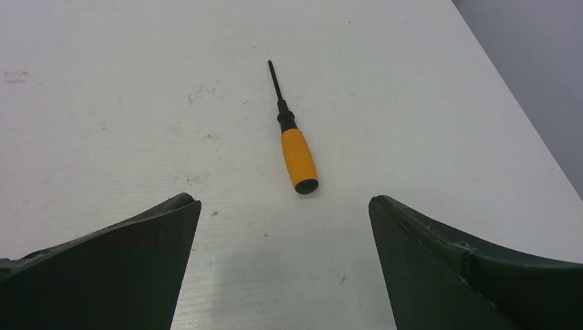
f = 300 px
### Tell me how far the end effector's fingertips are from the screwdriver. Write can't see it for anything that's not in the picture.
Measured from the fingertips, the screwdriver is 0.090 m away.

